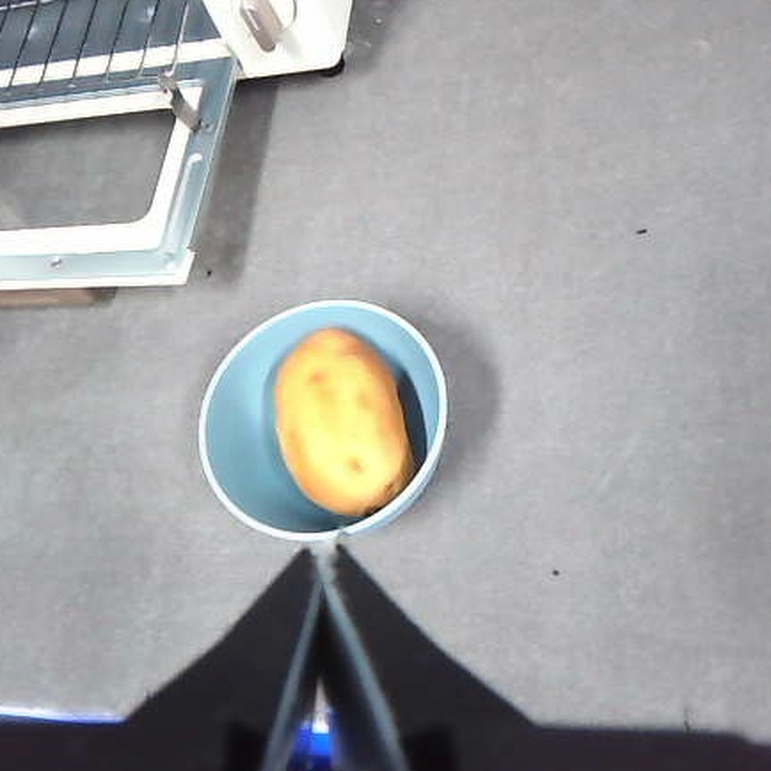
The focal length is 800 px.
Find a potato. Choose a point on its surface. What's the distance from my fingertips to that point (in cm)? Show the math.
Where the fingertips would meet: at (327, 565), depth ~ 13.4 cm
Potato: at (340, 421), depth ~ 36.4 cm
Ahead = object depth - fingertip depth = 36.4 - 13.4 = 23.0 cm
Right of the fingertips ~ 0.5 cm
Down from the fingertips ~ -2.1 cm
Straight-line distance = sqrt(ahead**2 + right**2 + down**2) = sqrt(23.0**2 + 0.5**2 + (-2.1)**2) = 23.1 cm
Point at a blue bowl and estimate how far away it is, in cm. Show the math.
Position in the image: (240, 457)
Opposite edges: (323, 302), (323, 539)
Size in the image = 539 - 302 = 237 px
Real size ~ 11.6 cm
Distance from the camera = focal length * real size / size in the image = 800 * 11.6 / 237 = 39.2 cm
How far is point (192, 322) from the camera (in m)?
0.484
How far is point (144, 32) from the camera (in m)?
0.514
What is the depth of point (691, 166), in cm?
42.8
